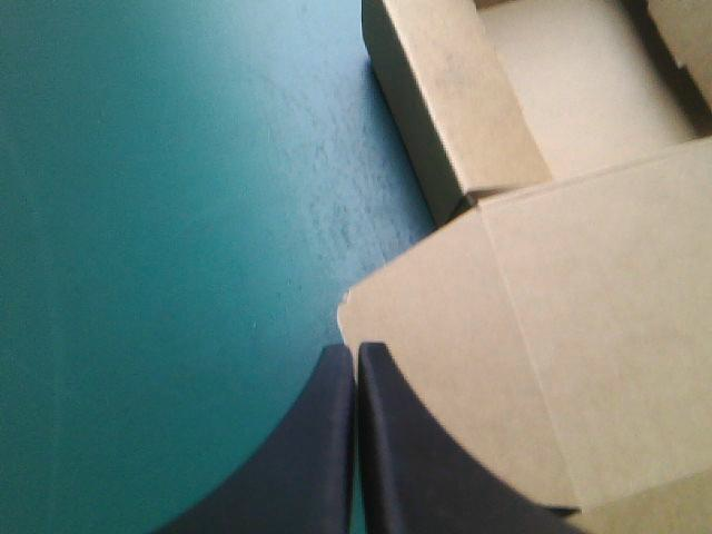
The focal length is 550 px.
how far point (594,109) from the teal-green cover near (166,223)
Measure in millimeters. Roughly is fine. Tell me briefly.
Around 336 millimetres.
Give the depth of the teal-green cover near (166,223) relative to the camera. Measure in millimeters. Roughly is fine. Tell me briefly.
About 416 millimetres from the camera.
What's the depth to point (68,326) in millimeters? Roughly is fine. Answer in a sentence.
Its depth is about 396 millimetres.
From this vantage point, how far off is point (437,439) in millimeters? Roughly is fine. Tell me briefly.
80 millimetres.
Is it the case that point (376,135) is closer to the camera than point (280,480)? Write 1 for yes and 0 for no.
0
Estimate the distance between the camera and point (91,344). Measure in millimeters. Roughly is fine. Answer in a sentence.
The depth is 391 millimetres.
